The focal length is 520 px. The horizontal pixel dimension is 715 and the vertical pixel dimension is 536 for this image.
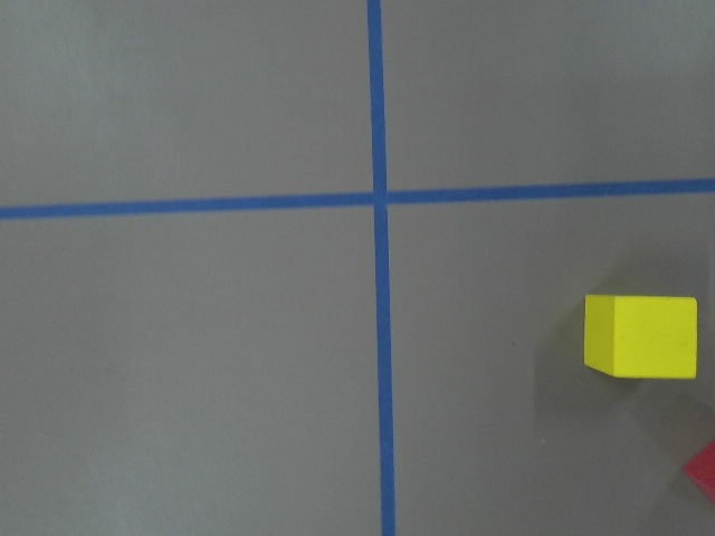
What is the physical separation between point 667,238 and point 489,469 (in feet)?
0.671

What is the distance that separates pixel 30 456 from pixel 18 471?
0.015m

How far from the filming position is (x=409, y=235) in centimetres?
36.8

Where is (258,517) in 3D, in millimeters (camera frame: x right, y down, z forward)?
(-71, 177, 371)

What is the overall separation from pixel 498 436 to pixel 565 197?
175mm

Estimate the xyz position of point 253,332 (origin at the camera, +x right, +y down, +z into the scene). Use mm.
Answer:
(-75, 44, 371)

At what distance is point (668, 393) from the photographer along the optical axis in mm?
360

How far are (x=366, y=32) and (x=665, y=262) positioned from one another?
265 mm

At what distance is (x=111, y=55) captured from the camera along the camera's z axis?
0.376 metres

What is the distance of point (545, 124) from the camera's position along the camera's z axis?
366 millimetres

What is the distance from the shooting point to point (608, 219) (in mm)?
364

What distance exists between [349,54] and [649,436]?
0.342 meters

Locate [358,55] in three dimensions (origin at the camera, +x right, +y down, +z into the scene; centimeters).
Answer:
(0.0, -15.4, 37.0)

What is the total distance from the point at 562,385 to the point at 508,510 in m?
0.096

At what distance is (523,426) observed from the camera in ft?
1.197

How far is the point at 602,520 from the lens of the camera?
0.363 meters

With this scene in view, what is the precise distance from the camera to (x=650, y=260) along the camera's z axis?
362 millimetres

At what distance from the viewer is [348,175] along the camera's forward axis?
37.0 cm
